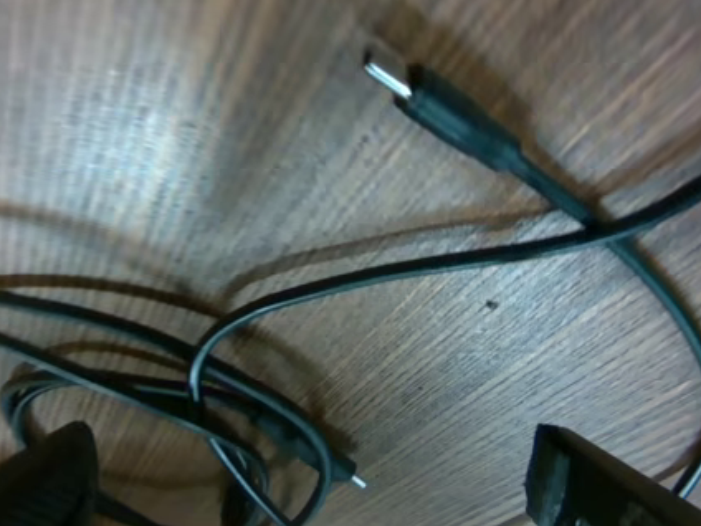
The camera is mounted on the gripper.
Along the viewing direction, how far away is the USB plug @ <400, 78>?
3.2 inches, roughly.
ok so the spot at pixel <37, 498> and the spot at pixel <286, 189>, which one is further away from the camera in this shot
I'd go with the spot at pixel <286, 189>.
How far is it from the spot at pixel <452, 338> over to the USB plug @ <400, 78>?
Looks like 2.6 inches.
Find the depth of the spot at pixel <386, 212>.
It's about 4.1 inches away.
